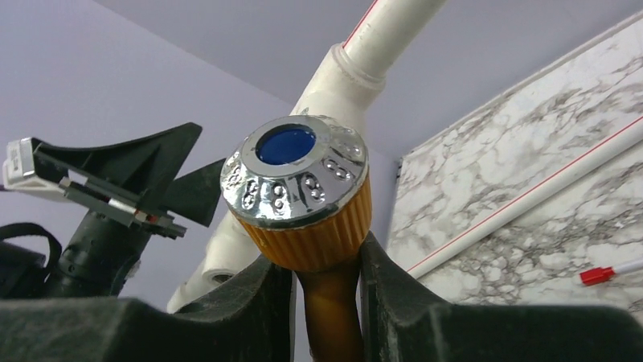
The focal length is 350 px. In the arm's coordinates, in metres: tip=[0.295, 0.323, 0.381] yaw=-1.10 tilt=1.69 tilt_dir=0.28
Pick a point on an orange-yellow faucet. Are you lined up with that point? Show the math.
Orange-yellow faucet: at (309, 233)
Going straight down, the gripper lands: below the picture
Gap right in the picture: about 0.039 m
Gap up in the picture: about -0.045 m (as if seen from straight overhead; perspective puts the point's pixel above the landing spot)
Picture right, in the arm's axes = (cos(yaw), sin(yaw)) = (cos(-1.10), sin(-1.10)) = (0.454, -0.891)
Picture up, in the arm's axes = (-sin(yaw), cos(yaw)) = (0.891, 0.454)
Move = gap right * picture right + gap up * picture up = 0.039 * (0.454, -0.891) + (-0.045) * (0.891, 0.454) = (-0.022, -0.055) m
Target = tip + move = (0.295, 0.323) + (-0.022, -0.055) = (0.273, 0.268) m
Distance to move = sqrt((-0.022)^2 + (-0.055)^2) = 0.059 m
Lined up (within 0.02 m)? 0.059 >= 0.02, so no
